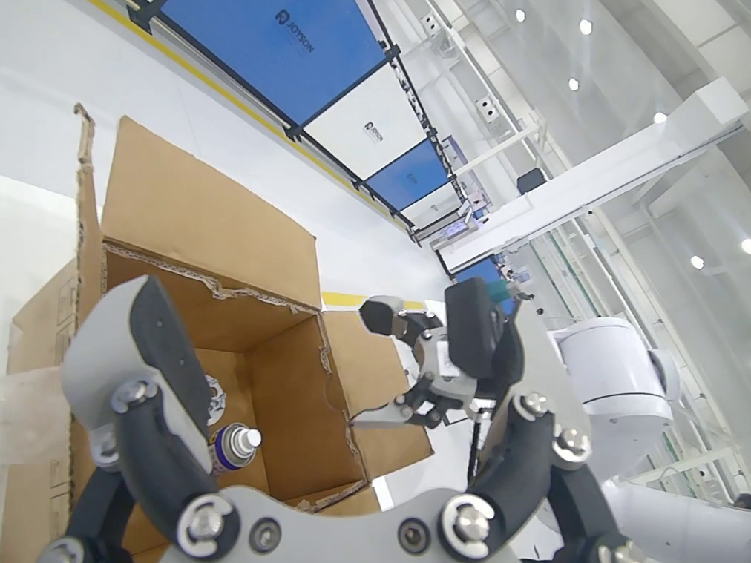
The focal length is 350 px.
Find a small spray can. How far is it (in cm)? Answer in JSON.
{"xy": [234, 445], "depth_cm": 34.5}
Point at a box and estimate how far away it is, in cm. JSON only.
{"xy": [238, 268], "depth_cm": 38.8}
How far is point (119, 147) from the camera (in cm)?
29.1
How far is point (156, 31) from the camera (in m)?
1.992
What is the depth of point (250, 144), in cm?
240.4
